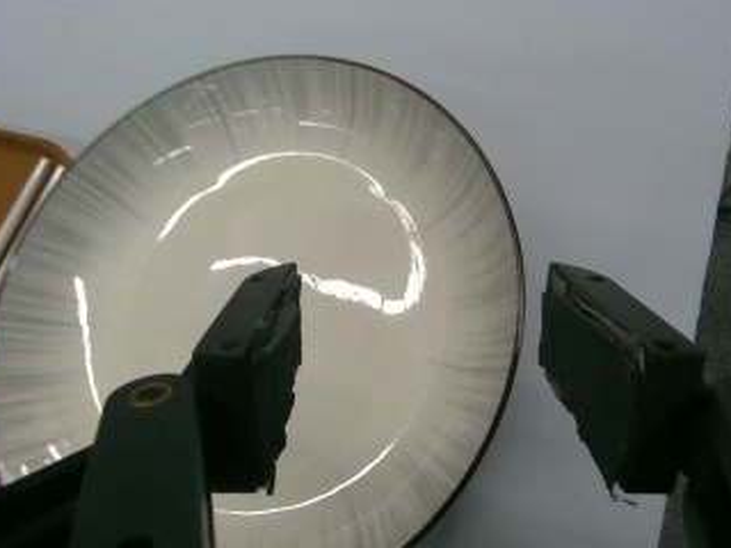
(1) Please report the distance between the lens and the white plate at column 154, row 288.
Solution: 0.202 m.
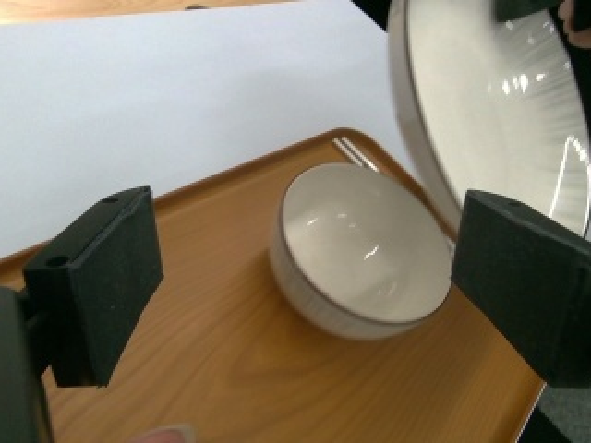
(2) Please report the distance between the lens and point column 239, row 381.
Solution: 0.229 m.
